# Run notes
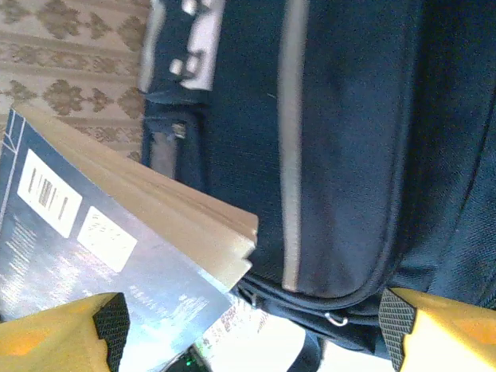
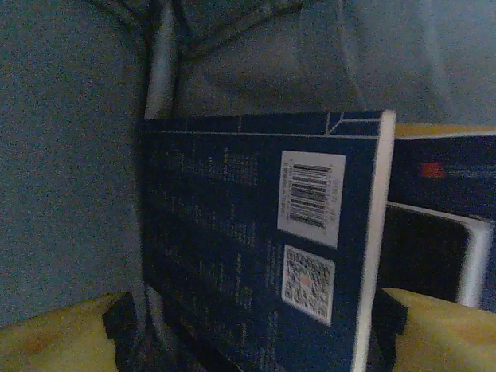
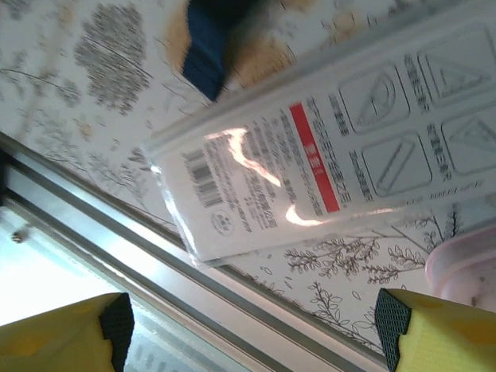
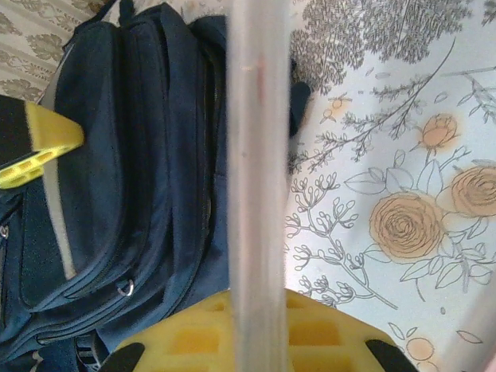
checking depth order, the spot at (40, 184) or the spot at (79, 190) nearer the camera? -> spot at (79, 190)
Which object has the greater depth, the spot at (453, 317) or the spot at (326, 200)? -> spot at (326, 200)
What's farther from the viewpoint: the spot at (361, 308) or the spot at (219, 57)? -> spot at (219, 57)
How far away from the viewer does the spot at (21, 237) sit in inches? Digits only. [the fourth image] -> 11.2
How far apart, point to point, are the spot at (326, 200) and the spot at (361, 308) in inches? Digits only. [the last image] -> 2.7
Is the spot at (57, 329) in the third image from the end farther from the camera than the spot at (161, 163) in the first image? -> No
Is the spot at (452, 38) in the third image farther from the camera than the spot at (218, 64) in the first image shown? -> No
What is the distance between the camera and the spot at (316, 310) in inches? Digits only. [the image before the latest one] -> 7.0
